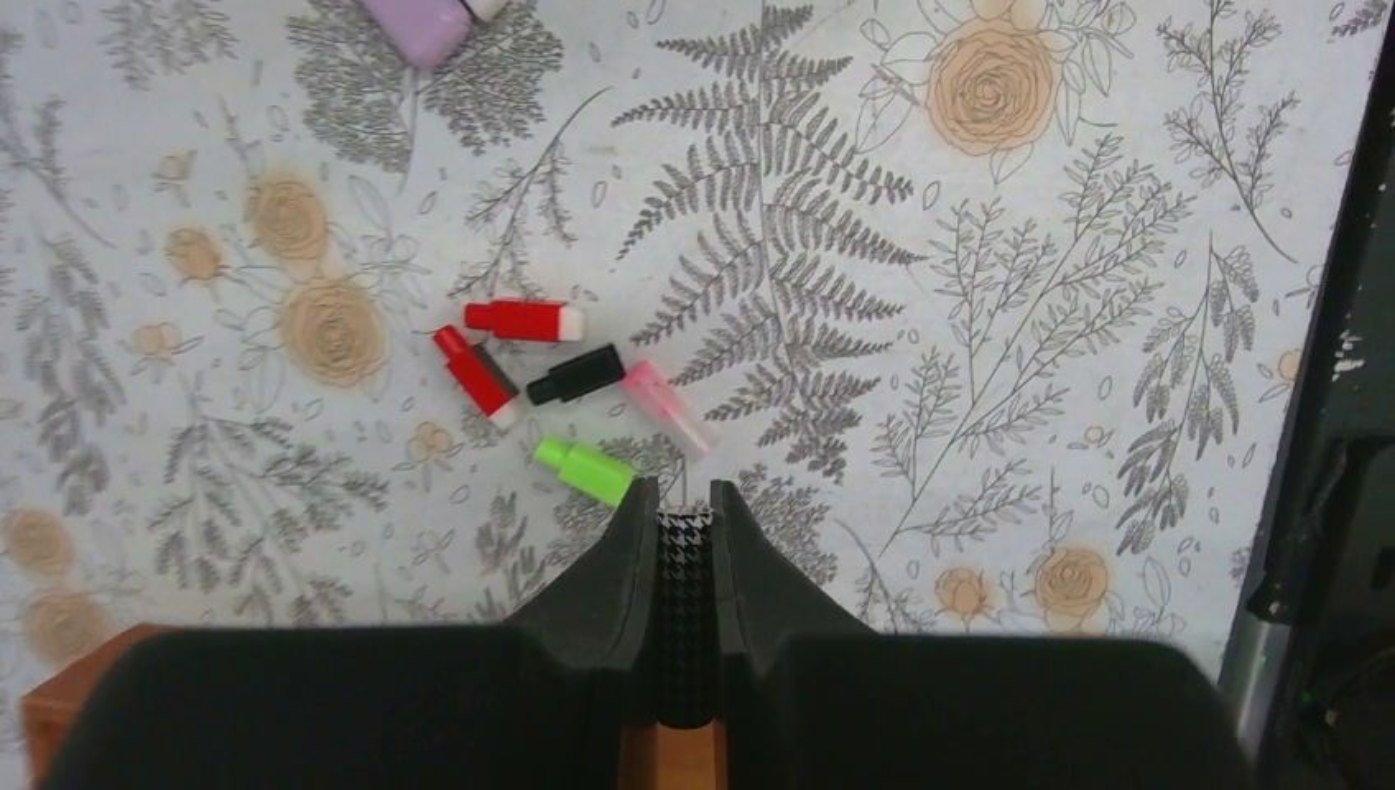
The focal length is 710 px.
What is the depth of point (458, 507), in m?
0.267
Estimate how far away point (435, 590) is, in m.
0.276
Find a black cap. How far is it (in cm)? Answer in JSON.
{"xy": [593, 371], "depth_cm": 24.1}
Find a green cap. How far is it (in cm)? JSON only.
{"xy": [593, 473], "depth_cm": 24.8}
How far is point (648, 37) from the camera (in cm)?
22.3
